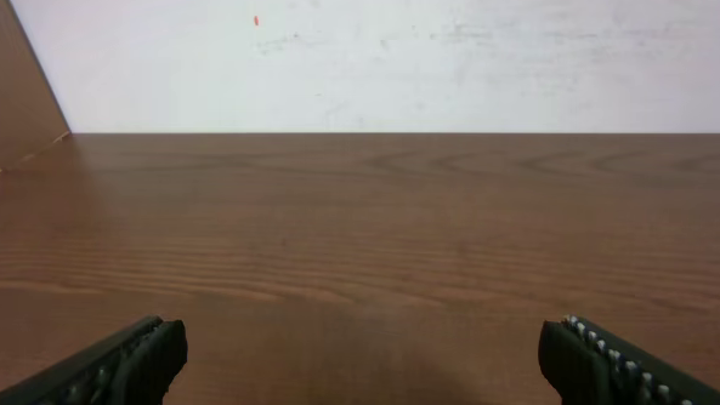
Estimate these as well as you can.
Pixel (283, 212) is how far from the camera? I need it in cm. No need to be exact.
43 centimetres.
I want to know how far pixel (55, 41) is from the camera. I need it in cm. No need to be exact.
58 centimetres.
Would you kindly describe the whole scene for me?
A brown surface with visible wood grain fills most of the view, with a pale, slightly marked wall behind it. Two dark gripper fingers reach in from the lower corners, and nothing is held between them.
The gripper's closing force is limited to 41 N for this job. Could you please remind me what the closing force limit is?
It is 41 N.
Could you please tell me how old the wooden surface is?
I'm sorry, but I can't tell its age from a photo.
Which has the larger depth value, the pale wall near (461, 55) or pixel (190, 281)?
The pale wall near (461, 55).
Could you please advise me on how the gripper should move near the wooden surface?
Please lower it slowly and avoid dragging the fingers, so that the wood doesn't get scratched.
